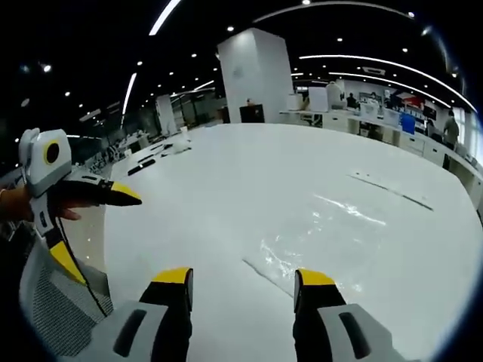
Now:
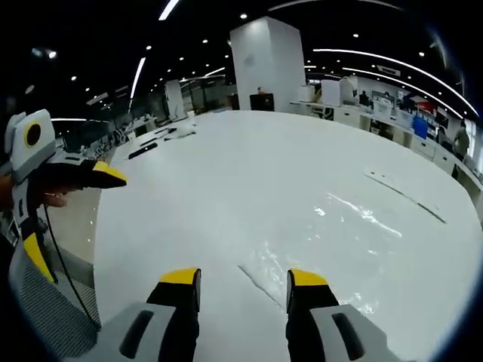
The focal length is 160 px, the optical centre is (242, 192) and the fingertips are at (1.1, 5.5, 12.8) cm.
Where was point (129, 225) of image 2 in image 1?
[138, 236]
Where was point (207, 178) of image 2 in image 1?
[207, 190]
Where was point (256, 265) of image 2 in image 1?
[257, 260]
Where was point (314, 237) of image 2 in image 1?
[306, 234]
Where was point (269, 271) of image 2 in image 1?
[269, 264]
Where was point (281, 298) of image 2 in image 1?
[282, 284]
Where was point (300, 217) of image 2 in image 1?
[293, 218]
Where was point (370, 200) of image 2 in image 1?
[356, 199]
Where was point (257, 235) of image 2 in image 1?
[256, 236]
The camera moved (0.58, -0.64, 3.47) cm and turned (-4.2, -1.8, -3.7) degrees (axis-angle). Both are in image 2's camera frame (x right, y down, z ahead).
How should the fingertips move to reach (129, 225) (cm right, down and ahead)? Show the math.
Match in image 1: (138, 236)
Lens distortion: too large to triangulate
Estimated depth ≈ 24.9 cm
Right of the camera ≈ -22.0 cm
Down from the camera ≈ 6.4 cm
From the fingertips = (right, down, depth) − fingertips = (-22.0, 6.4, 24.9) − (1.1, 5.5, 12.8) = (-23.1, 0.9, 12.1) cm
Is that point where the fingertips would close? no
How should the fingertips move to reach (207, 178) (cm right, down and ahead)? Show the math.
Match in image 1: (207, 190)
Lens distortion: small
With the camera's turn undone = (207, 190) rotated by (4.2, 1.8, 3.7) degrees = (213, 176)
Parallax in x = 213 − 207 = 6 px, too small to triangulate
Estimated depth ≈ 36.0 cm
Right of the camera ≈ -8.1 cm
Down from the camera ≈ -3.2 cm
From the fingertips = (right, down, depth) − fingertips = (-8.1, -3.2, 36.0) − (1.1, 5.5, 12.8) = (-9.2, -8.7, 23.2) cm
Is that point where the fingertips would close? no
